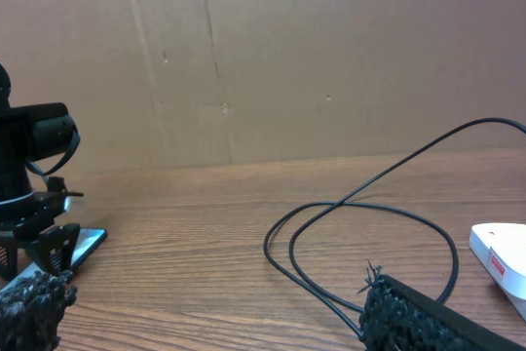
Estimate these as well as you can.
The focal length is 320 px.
Lateral offset direction of the white adapter seen at (500, 240) relative to the TCP: left or right? Format: JSON
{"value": "right"}
How far is the white adapter seen at (500, 240) beyond where the jaws currently end, along the gripper axis in mm? Format: JSON
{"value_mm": 171}
